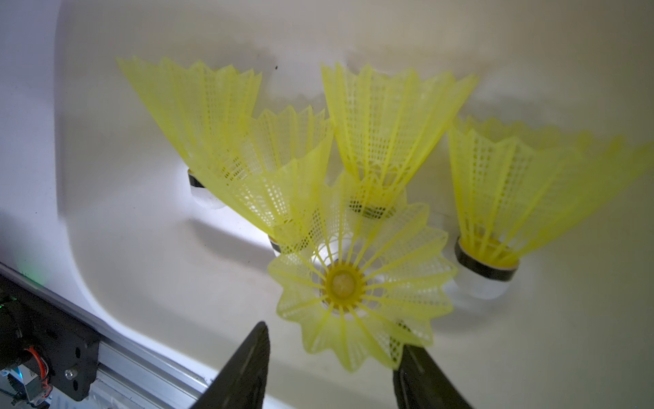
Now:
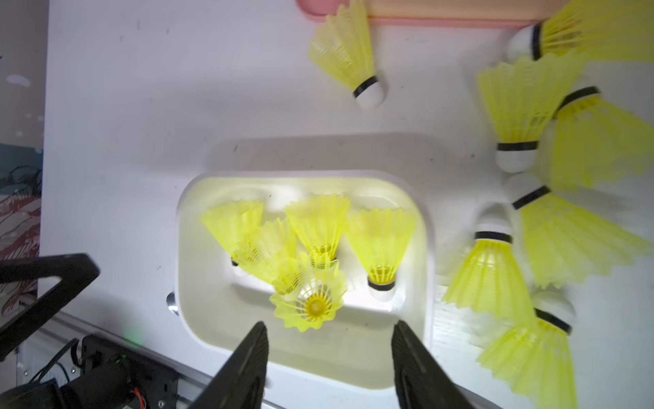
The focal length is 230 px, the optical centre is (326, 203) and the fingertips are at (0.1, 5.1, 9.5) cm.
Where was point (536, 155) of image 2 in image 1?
out of view
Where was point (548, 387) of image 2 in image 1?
out of view
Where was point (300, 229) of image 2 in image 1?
[342, 128]
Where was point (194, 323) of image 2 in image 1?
[102, 283]
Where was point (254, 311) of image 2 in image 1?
[227, 270]
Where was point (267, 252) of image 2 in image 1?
[262, 169]
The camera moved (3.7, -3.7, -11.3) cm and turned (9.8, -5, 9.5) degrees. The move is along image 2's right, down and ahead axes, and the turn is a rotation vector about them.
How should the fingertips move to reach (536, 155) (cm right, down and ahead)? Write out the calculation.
Match in image 1: out of view, so can't triangulate
Depth by eye ≈ 18.8 cm
Right of the camera ≈ 17.3 cm
Down from the camera ≈ -3.6 cm
From the fingertips = (right, down, depth) - fingertips = (17.3, -3.6, 18.8) - (0.1, 5.1, 9.5) = (17.2, -8.7, 9.3) cm
Between the fingers? no
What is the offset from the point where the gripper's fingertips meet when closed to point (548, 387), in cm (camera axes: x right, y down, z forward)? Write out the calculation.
Match in image 1: out of view, so can't triangulate
Depth by eye ≈ 15.4 cm
Right of the camera ≈ 14.9 cm
Down from the camera ≈ 11.6 cm
From the fingertips = (right, down, depth) - fingertips = (14.9, 11.6, 15.4) - (0.1, 5.1, 9.5) = (14.8, 6.5, 5.9) cm
Between the fingers? no
